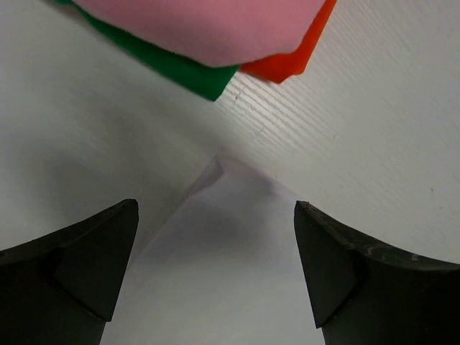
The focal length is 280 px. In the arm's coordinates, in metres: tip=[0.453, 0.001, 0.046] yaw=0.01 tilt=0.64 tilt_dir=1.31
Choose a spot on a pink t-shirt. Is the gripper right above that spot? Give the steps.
Pink t-shirt: pixel (208, 25)
Going straight down, the gripper lands at: (206, 187)
Offset right in the image: about -0.005 m
Offset up in the image: about 0.082 m
Image right, in the arm's axes = (cos(yaw), sin(yaw)) = (cos(0.01), sin(0.01)) = (1.000, 0.010)
Image up, in the arm's axes = (-sin(yaw), cos(yaw)) = (-0.010, 1.000)
Move = offset right * image right + offset up * image up = -0.005 * (1.000, 0.010) + 0.082 * (-0.010, 1.000) = (-0.006, 0.082) m
Target = tip + move = (0.453, 0.001) + (-0.006, 0.082) = (0.447, 0.083) m
Length of the move = sqrt((-0.006)^2 + 0.082^2) = 0.082 m
Lined up (within 0.02 m)? 0.082 >= 0.02, so no
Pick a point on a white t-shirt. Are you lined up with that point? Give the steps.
White t-shirt: pixel (223, 280)
Going straight down, the gripper lands at: (206, 187)
Offset right in the image: about 0.011 m
Offset up in the image: about -0.072 m
Image right, in the arm's axes = (cos(yaw), sin(yaw)) = (cos(0.01), sin(0.01)) = (1.000, 0.010)
Image up, in the arm's axes = (-sin(yaw), cos(yaw)) = (-0.010, 1.000)
Move = offset right * image right + offset up * image up = 0.011 * (1.000, 0.010) + (-0.072) * (-0.010, 1.000) = (0.012, -0.072) m
Target = tip + move = (0.453, 0.001) + (0.012, -0.072) = (0.465, -0.071) m
Length of the move = sqrt(0.012^2 + (-0.072)^2) = 0.073 m
Lined up (within 0.02 m)? 0.073 >= 0.02, so no
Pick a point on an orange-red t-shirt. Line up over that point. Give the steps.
Orange-red t-shirt: pixel (294, 62)
Going straight down, the gripper lands at: (206, 187)
Offset right in the image: about 0.045 m
Offset up in the image: about 0.075 m
Image right, in the arm's axes = (cos(yaw), sin(yaw)) = (cos(0.01), sin(0.01)) = (1.000, 0.010)
Image up, in the arm's axes = (-sin(yaw), cos(yaw)) = (-0.010, 1.000)
Move = offset right * image right + offset up * image up = 0.045 * (1.000, 0.010) + 0.075 * (-0.010, 1.000) = (0.044, 0.075) m
Target = tip + move = (0.453, 0.001) + (0.044, 0.075) = (0.497, 0.076) m
Length of the move = sqrt(0.044^2 + 0.075^2) = 0.087 m
Lined up already (within 0.02 m)? 0.087 >= 0.02, so no
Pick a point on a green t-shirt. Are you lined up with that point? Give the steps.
Green t-shirt: pixel (180, 68)
Going straight down, the gripper lands at: (206, 187)
Offset right in the image: about -0.014 m
Offset up in the image: about 0.070 m
Image right, in the arm's axes = (cos(yaw), sin(yaw)) = (cos(0.01), sin(0.01)) = (1.000, 0.010)
Image up, in the arm's axes = (-sin(yaw), cos(yaw)) = (-0.010, 1.000)
Move = offset right * image right + offset up * image up = -0.014 * (1.000, 0.010) + 0.070 * (-0.010, 1.000) = (-0.015, 0.070) m
Target = tip + move = (0.453, 0.001) + (-0.015, 0.070) = (0.438, 0.071) m
Length of the move = sqrt((-0.015)^2 + 0.070^2) = 0.072 m
Lined up (within 0.02 m)? 0.072 >= 0.02, so no
